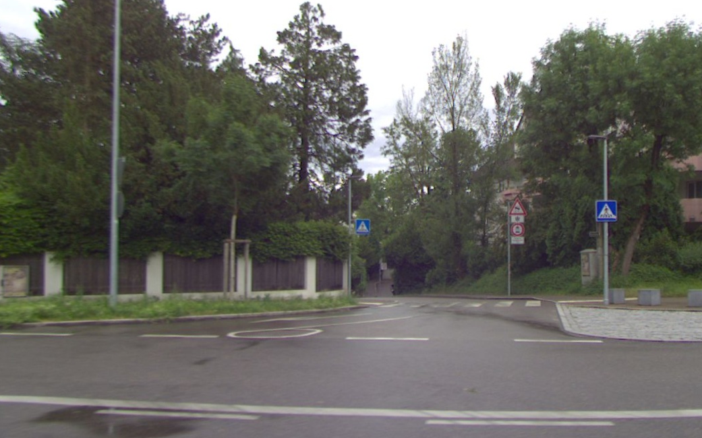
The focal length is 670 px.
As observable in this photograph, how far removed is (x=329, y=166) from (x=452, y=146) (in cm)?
1919

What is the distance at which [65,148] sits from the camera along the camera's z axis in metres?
21.5

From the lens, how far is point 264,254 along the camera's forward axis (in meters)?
23.8

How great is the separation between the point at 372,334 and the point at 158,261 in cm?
1229

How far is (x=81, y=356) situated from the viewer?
9618mm

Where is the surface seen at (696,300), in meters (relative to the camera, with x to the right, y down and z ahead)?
(9.46, 2.15, 17.93)

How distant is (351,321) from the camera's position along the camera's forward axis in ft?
49.9

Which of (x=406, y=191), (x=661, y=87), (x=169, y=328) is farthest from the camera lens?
(x=406, y=191)

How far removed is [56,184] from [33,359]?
1240 centimetres

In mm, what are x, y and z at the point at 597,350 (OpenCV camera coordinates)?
(3649, 1880, 9739)

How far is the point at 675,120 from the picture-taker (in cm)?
2346

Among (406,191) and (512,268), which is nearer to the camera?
(512,268)

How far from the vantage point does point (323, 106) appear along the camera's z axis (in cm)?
2850

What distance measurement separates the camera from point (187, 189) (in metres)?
21.7

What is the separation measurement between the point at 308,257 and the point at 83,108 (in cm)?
926

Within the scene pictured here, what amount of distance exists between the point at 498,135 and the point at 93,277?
31.7 meters

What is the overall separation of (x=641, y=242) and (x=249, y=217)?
1688 centimetres

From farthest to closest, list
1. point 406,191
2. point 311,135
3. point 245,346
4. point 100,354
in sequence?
point 406,191 > point 311,135 > point 245,346 > point 100,354

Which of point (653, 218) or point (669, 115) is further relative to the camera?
point (653, 218)

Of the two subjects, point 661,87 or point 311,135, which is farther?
point 311,135

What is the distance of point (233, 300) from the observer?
18.9 metres

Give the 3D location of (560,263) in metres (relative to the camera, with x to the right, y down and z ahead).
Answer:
(10.32, 2.11, 32.60)

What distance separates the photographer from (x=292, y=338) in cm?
1178
